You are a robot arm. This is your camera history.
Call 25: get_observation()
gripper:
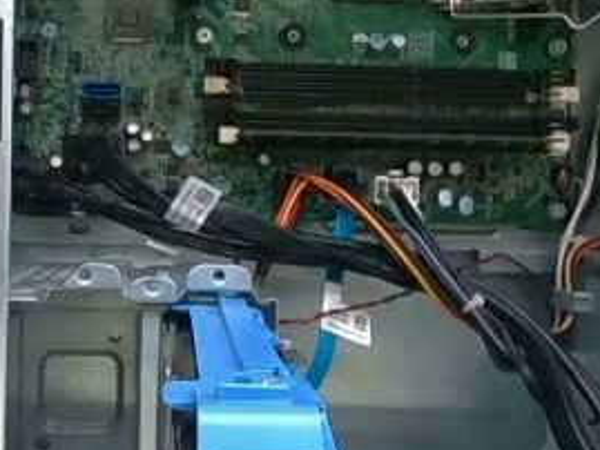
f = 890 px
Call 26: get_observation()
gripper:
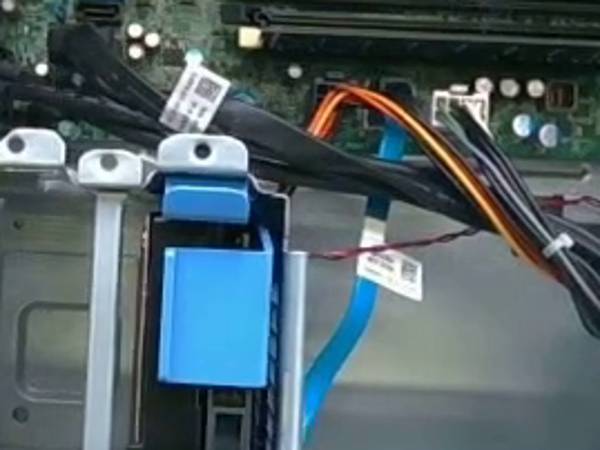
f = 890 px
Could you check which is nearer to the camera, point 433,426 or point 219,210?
point 219,210
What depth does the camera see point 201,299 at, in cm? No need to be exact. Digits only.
17
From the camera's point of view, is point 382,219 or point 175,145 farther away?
point 382,219
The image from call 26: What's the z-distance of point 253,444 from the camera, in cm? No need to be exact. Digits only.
18
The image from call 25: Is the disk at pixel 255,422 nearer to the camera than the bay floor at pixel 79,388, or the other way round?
disk
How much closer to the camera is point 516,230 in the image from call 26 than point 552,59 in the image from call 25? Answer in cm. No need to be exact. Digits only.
14
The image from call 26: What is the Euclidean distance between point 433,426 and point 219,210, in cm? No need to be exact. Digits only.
20
